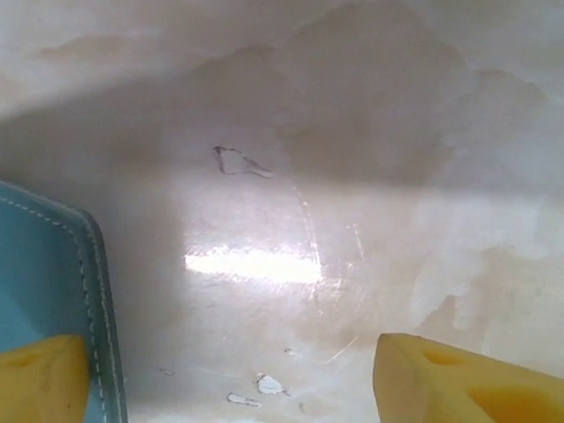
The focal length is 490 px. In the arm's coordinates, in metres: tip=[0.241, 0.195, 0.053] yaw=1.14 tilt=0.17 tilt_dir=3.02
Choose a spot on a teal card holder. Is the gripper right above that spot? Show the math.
Teal card holder: pixel (35, 256)
Where the gripper would land: (239, 251)
Offset right in the picture ≈ -0.049 m
Offset up in the picture ≈ 0.007 m
Picture right, in the arm's axes = (cos(yaw), sin(yaw)) = (cos(1.14), sin(1.14)) = (0.418, 0.909)
Picture up, in the arm's axes = (-sin(yaw), cos(yaw)) = (-0.909, 0.418)
Move = offset right × picture right + offset up × picture up = -0.049 × (0.418, 0.909) + 0.007 × (-0.909, 0.418) = (-0.027, -0.042) m
Target = tip + move = (0.241, 0.195) + (-0.027, -0.042) = (0.214, 0.153) m
Length of the move = √((-0.027)² + (-0.042)²) = 0.050 m
Lined up (within 0.02 m)? 0.050 ≥ 0.02, so no
